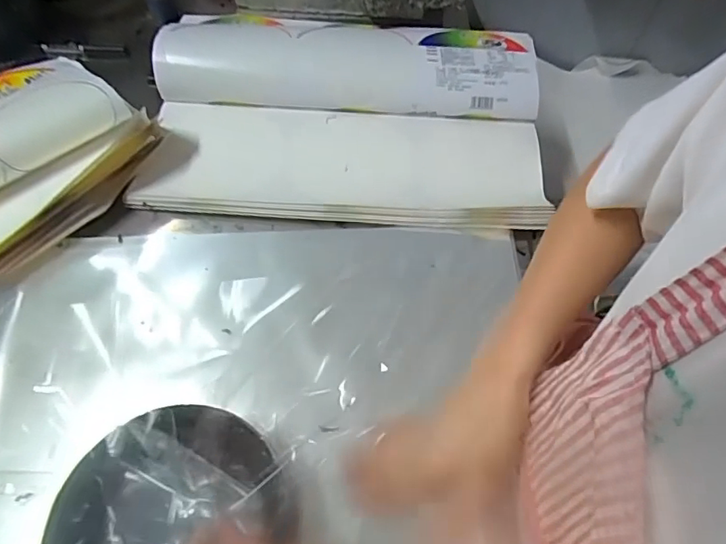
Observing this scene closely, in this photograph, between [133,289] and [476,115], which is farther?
[476,115]

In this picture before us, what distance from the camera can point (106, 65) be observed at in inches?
28.32

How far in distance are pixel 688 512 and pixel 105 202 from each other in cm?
59.2

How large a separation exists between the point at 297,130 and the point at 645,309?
53.0cm

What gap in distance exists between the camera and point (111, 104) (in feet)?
2.06

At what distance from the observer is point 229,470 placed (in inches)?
16.51

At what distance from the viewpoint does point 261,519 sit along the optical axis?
1.349 feet

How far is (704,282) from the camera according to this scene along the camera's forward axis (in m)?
0.22

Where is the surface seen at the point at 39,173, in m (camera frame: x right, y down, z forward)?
(-0.368, -0.112, 0.600)

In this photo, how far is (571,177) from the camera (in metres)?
0.85

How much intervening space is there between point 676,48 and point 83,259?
114.0 cm

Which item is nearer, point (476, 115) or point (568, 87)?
point (476, 115)

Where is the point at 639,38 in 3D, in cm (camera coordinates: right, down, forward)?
(55.0, -46.5, 97.7)

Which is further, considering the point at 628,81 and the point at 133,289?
the point at 628,81

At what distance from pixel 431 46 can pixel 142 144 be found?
385 mm

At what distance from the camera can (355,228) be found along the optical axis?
0.58 m

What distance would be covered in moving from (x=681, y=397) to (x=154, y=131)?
60.5 centimetres

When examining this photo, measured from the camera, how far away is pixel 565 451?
0.995 ft

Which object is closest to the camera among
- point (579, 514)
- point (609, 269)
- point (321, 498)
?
point (579, 514)

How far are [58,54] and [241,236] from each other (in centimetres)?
41.6

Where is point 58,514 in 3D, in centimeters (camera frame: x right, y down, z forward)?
(-22.9, 18.3, 39.6)

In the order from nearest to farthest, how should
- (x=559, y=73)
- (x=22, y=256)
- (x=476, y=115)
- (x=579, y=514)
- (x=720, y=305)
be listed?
(x=720, y=305), (x=579, y=514), (x=22, y=256), (x=476, y=115), (x=559, y=73)

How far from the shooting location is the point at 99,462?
1.363ft
